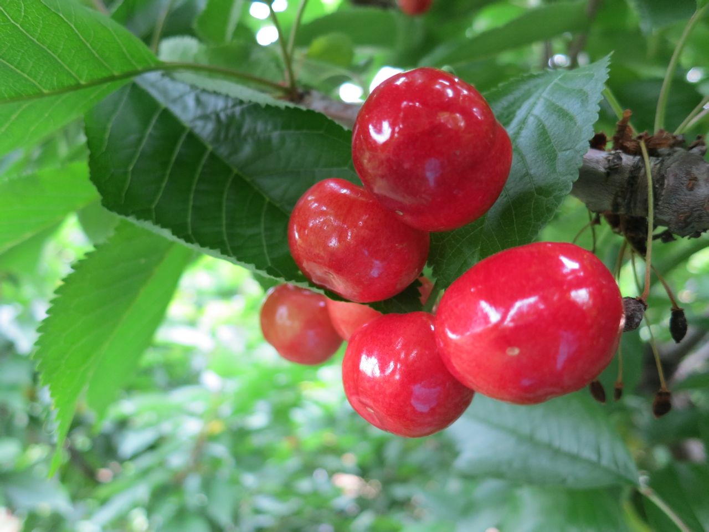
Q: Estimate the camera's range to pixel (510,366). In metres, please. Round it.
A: About 0.09 m.
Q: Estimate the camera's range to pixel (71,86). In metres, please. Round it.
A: About 0.13 m.
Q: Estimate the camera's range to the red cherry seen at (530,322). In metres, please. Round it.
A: About 0.09 m.
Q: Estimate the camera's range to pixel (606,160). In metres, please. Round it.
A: About 0.11 m.
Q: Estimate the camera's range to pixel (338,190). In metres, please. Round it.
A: About 0.11 m.
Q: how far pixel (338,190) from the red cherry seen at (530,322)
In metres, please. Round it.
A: About 0.04 m.
